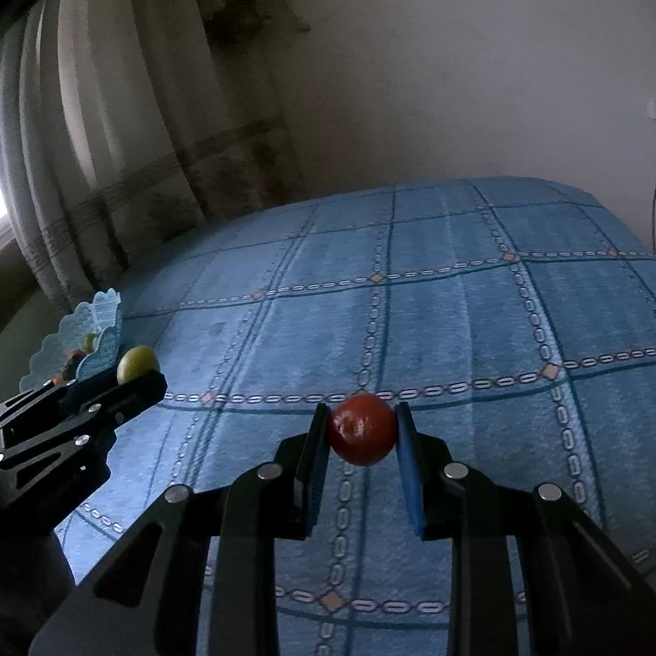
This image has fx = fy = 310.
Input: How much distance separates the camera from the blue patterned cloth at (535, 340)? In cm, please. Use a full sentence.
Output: From where the picture was taken, the blue patterned cloth at (535, 340) is about 19.5 centimeters away.
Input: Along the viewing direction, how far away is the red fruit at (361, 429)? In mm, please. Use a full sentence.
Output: From where the picture was taken, the red fruit at (361, 429) is about 107 millimeters away.
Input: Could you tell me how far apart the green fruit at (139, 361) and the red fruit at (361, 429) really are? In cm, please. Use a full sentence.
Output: Measured in 3D, the distance from the green fruit at (139, 361) to the red fruit at (361, 429) is 13.2 centimeters.
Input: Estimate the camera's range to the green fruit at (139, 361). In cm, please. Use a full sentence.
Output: In camera coordinates, the green fruit at (139, 361) has a depth of 14.3 centimeters.
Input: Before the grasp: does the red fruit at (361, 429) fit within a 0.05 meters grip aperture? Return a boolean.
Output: True
